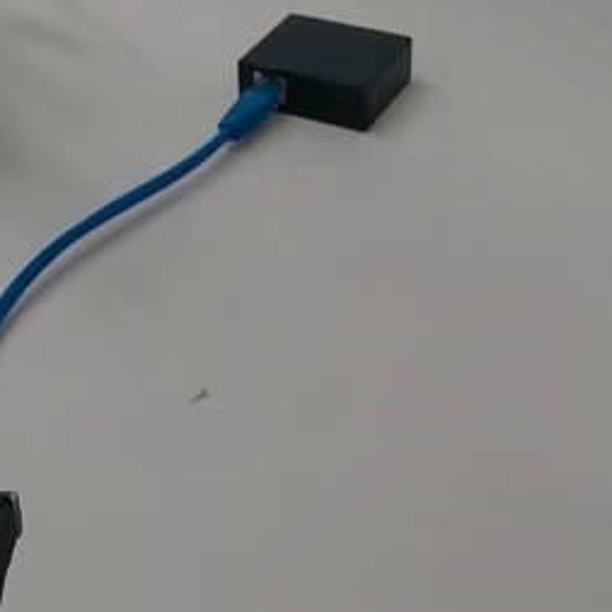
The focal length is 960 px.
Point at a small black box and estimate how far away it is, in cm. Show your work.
Position in the image: (342, 71)
Endpoints: (244, 55), (403, 87)
Apparent span = sqrt((403 - 244)**2 + (87 - 55)**2) = 162 px
Real span ~ 6.1 cm
Depth = focal length * real span / apparent span = 960 * 6.1 / 162 = 36.1 cm
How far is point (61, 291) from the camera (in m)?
0.304
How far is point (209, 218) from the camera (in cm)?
32.7
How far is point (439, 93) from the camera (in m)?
0.380
